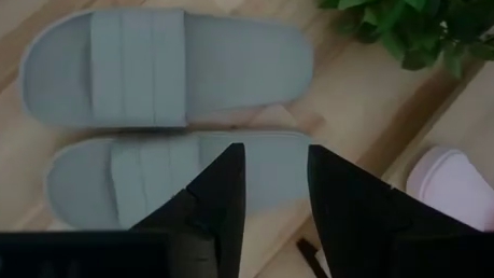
If a cloth is pulled across the picture starting from the left edge, which gets covered first: the textured footbed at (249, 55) or the grey slide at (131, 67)? Answer: the grey slide
Which way, right or left in the camera's view, would the textured footbed move if kicked on the side turned toward the grey slide? Answer: right
